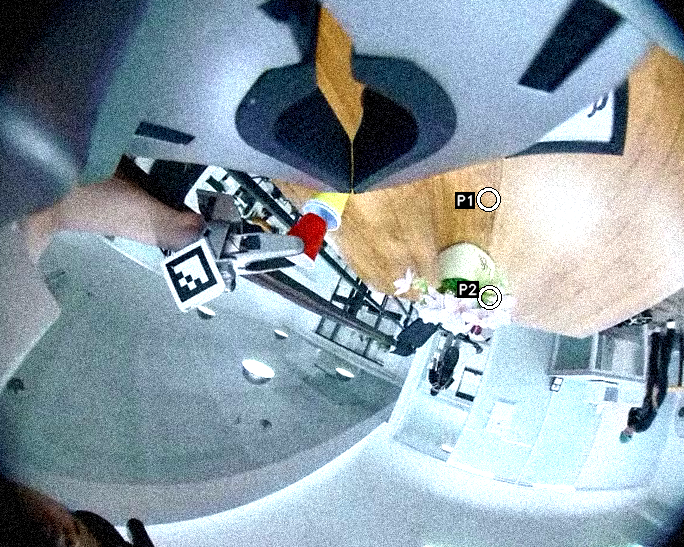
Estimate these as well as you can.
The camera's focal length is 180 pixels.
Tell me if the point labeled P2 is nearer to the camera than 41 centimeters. yes
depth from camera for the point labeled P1 21.3 centimeters
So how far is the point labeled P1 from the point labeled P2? 17.0 centimeters
